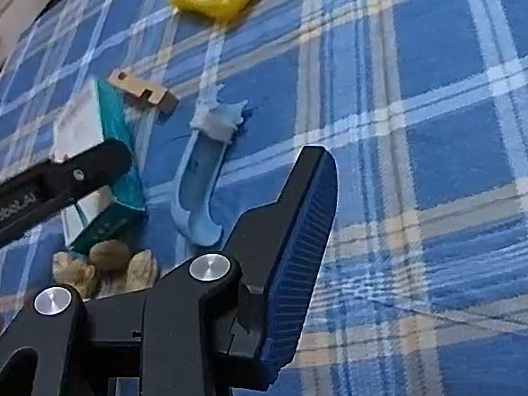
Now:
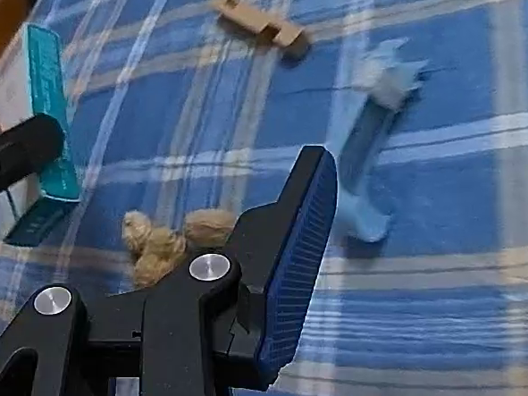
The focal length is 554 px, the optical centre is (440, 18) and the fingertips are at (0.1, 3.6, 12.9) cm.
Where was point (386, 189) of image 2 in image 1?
[220, 205]
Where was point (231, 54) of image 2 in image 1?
[125, 119]
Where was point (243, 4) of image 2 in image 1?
[130, 77]
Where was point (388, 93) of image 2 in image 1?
[217, 129]
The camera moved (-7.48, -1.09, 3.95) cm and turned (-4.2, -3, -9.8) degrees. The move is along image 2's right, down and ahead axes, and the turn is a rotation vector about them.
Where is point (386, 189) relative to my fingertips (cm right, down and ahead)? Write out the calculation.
Same point in image 1: (220, 205)
Lens distortion: too large to triangulate
Depth by eye ≈ 18.4 cm
Right of the camera ≈ -1.9 cm
Down from the camera ≈ 5.9 cm
Offset = (right, down, depth) − fingertips = (-1.9, 5.9, 18.4) − (0.1, 3.6, 12.9) = (-2.0, 2.3, 5.5) cm
Between the fingers? no
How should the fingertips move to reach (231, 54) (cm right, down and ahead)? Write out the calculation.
Same point in image 1: (125, 119)
Lens distortion: too large to triangulate
Depth by eye ≈ 26.1 cm
Right of the camera ≈ -10.4 cm
Down from the camera ≈ 1.8 cm
Offset = (right, down, depth) − fingertips = (-10.4, 1.8, 26.1) − (0.1, 3.6, 12.9) = (-10.5, -1.8, 13.2) cm
Between the fingers? no
